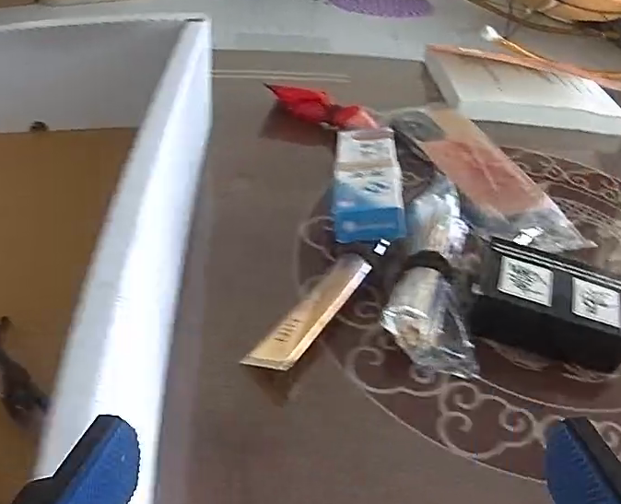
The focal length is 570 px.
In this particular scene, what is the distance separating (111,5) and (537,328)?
2.581 m

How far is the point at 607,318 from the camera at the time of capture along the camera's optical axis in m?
0.297

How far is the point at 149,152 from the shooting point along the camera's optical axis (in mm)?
264

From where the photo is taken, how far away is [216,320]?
12.79 inches

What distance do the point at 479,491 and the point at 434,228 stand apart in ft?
0.538

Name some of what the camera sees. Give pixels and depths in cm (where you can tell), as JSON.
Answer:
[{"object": "wrapped flat pack", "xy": [489, 175], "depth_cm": 43.5}, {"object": "blue-white carton", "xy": [369, 190], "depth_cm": 35.1}, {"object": "flat white box", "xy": [536, 87], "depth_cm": 56.0}, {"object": "red packet", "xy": [310, 99], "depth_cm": 49.0}, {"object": "white cardboard box", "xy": [169, 146]}, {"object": "flat tan strip", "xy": [310, 317], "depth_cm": 30.6}]

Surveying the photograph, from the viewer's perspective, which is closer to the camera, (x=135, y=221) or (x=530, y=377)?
(x=135, y=221)

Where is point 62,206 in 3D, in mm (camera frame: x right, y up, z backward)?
(-180, 33, -382)

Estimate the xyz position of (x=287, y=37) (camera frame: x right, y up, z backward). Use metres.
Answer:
(-0.096, 0.828, -2.085)

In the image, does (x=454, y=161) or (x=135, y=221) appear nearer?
(x=135, y=221)

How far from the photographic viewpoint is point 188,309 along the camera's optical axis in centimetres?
32.9

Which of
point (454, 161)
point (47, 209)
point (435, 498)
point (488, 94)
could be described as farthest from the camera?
point (488, 94)

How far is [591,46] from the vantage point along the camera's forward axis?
2339 mm

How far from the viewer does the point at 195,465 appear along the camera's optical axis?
25.6 centimetres

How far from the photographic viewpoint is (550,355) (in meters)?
0.313

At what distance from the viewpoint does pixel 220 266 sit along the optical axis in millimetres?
357

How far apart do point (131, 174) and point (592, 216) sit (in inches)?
14.46

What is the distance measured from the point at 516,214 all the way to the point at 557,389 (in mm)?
149
